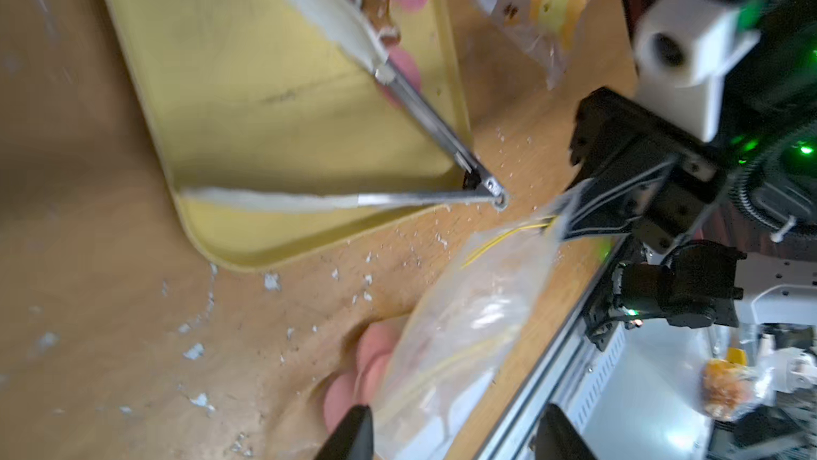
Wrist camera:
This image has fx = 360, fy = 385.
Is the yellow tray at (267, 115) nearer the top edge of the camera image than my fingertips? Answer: yes
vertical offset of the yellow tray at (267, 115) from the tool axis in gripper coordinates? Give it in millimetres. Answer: up: 42
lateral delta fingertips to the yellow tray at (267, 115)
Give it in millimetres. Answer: left: 111
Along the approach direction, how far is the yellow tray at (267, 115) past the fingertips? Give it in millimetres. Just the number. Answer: 164
